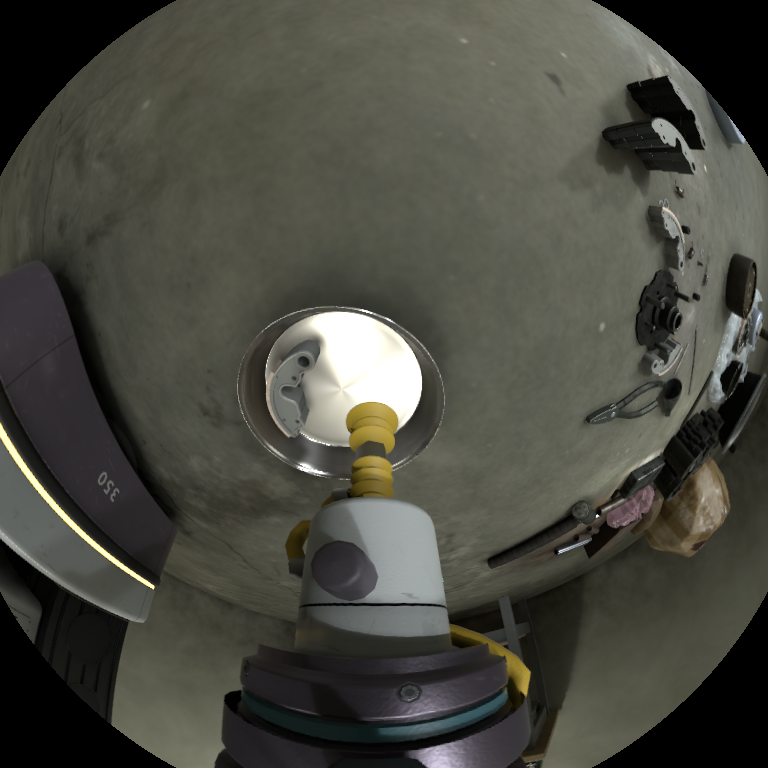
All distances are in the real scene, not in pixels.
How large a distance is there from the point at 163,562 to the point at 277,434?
41.2cm

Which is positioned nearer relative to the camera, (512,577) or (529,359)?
(529,359)

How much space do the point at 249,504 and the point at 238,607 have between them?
63.83 inches

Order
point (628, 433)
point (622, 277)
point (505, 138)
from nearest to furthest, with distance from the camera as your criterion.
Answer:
1. point (505, 138)
2. point (622, 277)
3. point (628, 433)

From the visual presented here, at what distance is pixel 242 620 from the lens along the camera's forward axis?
100.8 cm

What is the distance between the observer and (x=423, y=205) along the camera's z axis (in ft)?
0.47

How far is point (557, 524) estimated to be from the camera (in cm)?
39.5

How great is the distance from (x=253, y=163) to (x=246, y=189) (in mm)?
20

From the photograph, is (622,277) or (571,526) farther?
(571,526)

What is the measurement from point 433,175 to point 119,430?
0.46 m

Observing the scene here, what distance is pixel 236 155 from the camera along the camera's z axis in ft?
0.37

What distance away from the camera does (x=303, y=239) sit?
0.15m

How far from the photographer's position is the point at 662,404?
252 mm

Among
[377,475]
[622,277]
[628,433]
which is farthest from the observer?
[628,433]

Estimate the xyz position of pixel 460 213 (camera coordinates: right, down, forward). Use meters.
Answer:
(0.052, -0.115, 0.147)

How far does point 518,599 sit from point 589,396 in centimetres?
156.1

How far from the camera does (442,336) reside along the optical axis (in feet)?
0.64

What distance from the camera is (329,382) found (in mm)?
201

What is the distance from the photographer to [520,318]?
0.617 feet

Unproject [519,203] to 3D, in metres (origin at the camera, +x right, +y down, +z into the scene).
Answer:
(0.097, -0.129, 0.140)

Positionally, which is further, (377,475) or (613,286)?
(613,286)

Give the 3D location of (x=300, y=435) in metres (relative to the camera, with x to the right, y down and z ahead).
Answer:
(-0.076, 0.047, 0.228)

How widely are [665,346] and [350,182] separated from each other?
15.40 inches
